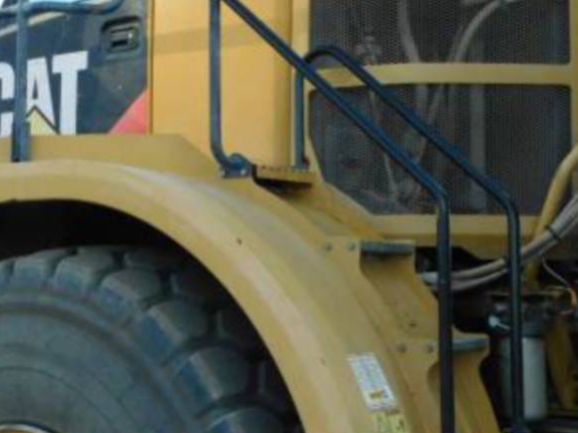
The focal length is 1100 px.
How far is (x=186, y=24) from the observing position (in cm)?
339

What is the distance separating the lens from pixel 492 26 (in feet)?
10.4

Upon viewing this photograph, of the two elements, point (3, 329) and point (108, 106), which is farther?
point (108, 106)

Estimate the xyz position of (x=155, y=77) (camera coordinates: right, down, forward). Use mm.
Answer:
(-425, -443, 3447)

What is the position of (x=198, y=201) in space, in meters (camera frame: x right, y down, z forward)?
(-0.22, -0.04, 2.60)

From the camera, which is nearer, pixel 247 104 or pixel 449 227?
pixel 449 227

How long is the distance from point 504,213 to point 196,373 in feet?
3.26

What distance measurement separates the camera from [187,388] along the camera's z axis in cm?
247

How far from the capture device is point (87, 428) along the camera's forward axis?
8.61 feet

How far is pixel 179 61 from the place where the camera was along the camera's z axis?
3.39 metres

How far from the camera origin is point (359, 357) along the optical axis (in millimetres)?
2410

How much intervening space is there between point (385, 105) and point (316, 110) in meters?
0.21

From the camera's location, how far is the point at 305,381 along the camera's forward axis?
2325 millimetres

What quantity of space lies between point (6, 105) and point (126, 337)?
5.26ft

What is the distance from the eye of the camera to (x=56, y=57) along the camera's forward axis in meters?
3.73

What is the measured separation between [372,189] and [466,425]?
840mm

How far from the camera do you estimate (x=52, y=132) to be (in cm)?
366

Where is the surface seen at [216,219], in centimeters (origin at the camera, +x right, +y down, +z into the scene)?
(-17, 1, 256)

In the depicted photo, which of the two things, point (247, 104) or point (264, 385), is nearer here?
point (264, 385)

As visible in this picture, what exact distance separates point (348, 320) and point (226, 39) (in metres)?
1.23

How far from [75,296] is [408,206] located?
102 cm
